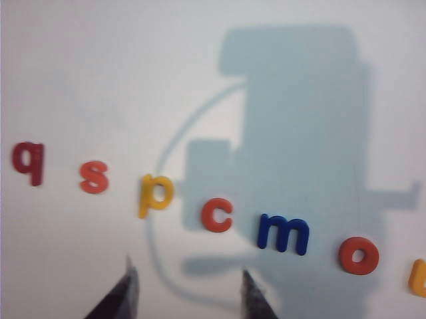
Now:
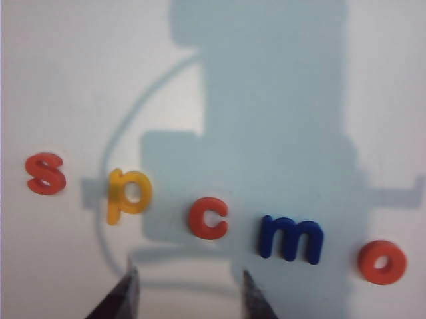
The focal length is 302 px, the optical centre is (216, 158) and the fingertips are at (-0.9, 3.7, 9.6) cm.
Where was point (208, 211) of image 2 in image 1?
[217, 209]
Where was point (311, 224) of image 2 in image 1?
[300, 221]
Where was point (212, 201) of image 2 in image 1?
[220, 201]
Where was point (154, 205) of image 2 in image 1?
[174, 204]
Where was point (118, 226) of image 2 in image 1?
[146, 220]
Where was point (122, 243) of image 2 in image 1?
[147, 235]
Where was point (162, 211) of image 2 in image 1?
[180, 209]
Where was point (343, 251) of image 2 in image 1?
[327, 245]
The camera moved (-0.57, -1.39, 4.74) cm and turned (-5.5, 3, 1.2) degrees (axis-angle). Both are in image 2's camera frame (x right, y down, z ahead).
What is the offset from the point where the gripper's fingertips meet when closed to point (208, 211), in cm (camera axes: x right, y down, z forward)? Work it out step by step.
Same point in image 1: (217, 209)
Lens distortion: small
Corrected for the turn = (217, 209) rotated by (5.5, -3, -1.2) degrees = (202, 180)
Shift in y = 180 - 211 = -31 px
Pixels from centre = 180 - 158 = 22 px
Depth = (focal length * move down - pixels from centre * move ahead) / shift = (302 * (-1.39) - 22 * 4.74) / (-31) = (-419.78 - 104.28) / (-31) = -524.06 / (-31) = 16.9 cm
Right of the camera = (x - centre x) * depth / focal length = (208 - 216) * 16.9 / 302 = -0.4 cm
Down from the camera = (y - centre y) * depth / focal length = (211 - 158) * 16.9 / 302 = 3.0 cm
Offset = (right, down, depth) - fingertips = (-0.4, 3.0, 16.9) - (-0.9, 3.7, 9.6) = (0.5, -0.7, 7.3) cm
Is that point where the fingertips would close? no
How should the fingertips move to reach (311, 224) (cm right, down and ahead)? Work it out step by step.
Same point in image 1: (300, 221)
Lens distortion: small
Corrected for the turn = (300, 221) rotated by (5.5, -3, -1.2) degrees = (283, 189)
Shift in y = 189 - 224 = -35 px
Pixels from centre = 189 - 158 = 31 px
Depth = (focal length * move down - pixels from centre * move ahead) / shift = (302 * (-1.39) - 31 * 4.74) / (-35) = (-419.78 - 146.94) / (-35) = -566.72 / (-35) = 16.2 cm
Right of the camera = (x - centre x) * depth / focal length = (311 - 216) * 16.2 / 302 = 5.1 cm
Down from the camera = (y - centre y) * depth / focal length = (224 - 158) * 16.2 / 302 = 3.5 cm
Offset = (right, down, depth) - fingertips = (5.1, 3.5, 16.2) - (-0.9, 3.7, 9.6) = (6.0, -0.2, 6.6) cm
Is that point where the fingertips would close? no
